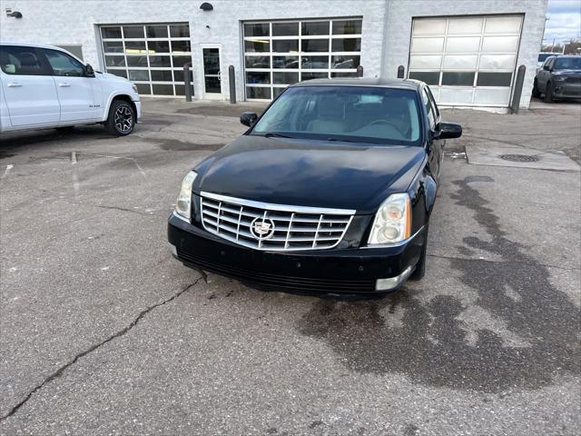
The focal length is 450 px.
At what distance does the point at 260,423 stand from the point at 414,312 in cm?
152

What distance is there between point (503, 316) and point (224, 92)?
15816 millimetres

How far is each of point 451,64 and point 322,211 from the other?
14758 mm

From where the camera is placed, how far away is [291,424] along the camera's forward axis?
2.34 m

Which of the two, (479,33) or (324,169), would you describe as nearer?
(324,169)

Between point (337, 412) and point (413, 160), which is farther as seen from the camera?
point (413, 160)

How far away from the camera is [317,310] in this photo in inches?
132

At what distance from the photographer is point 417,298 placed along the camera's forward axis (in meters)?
3.53

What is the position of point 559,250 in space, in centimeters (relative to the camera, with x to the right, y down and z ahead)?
(268, 32, 448)

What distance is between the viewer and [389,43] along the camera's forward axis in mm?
15773

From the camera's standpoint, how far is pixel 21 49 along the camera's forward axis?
8.21 metres

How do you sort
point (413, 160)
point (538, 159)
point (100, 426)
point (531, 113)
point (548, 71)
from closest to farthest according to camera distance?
point (100, 426) < point (413, 160) < point (538, 159) < point (531, 113) < point (548, 71)

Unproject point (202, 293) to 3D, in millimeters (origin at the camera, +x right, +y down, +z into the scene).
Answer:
(-690, 597, 3549)

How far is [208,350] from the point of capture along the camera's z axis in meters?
2.90

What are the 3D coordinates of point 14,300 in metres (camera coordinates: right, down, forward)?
(-2.14, 0.64, 3.49)

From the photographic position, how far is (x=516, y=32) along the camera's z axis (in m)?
14.6

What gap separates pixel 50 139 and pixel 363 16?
34.7 ft

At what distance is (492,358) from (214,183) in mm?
2191

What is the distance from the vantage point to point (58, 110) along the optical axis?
8.85 meters

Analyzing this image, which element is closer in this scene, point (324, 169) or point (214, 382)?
point (214, 382)

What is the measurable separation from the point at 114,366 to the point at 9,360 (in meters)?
0.68

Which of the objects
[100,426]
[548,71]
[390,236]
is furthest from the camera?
[548,71]

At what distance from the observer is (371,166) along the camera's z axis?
135 inches
